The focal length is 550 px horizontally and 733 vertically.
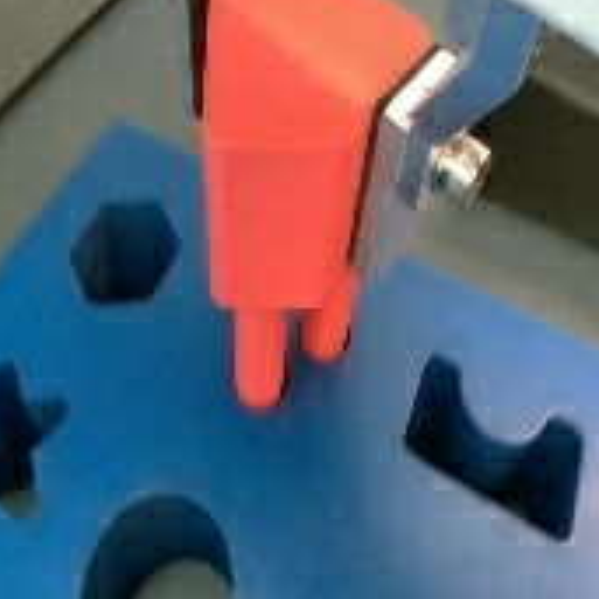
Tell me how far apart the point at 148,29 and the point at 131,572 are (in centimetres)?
27.4

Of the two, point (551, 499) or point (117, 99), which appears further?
point (117, 99)

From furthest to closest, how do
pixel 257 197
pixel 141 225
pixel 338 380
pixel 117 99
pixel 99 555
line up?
pixel 117 99
pixel 141 225
pixel 338 380
pixel 99 555
pixel 257 197

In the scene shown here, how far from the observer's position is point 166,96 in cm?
32.8

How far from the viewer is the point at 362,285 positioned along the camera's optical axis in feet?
0.669

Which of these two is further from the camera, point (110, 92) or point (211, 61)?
point (110, 92)

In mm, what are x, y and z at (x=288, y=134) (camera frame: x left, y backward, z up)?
(2, -111, 25)

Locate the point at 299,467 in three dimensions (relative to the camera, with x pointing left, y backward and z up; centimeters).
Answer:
(0.0, -17.1, -3.9)

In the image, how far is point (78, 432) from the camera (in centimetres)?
17.3

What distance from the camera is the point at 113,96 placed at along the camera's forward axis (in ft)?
1.074

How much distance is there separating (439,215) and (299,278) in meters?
0.175

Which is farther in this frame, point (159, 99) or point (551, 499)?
point (159, 99)

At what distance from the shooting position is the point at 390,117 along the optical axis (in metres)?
0.112

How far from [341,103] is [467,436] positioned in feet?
0.348

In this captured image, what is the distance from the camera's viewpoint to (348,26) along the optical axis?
127 mm

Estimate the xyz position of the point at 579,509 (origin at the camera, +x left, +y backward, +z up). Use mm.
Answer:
(-82, -168, -46)

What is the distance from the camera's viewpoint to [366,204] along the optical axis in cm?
12.8

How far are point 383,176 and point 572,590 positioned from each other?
105 millimetres

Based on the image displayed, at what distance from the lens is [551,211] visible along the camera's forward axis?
28.1cm

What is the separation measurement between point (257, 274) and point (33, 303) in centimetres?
10.9

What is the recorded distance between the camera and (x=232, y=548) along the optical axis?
15.9cm

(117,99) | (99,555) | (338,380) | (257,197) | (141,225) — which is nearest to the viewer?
(257,197)
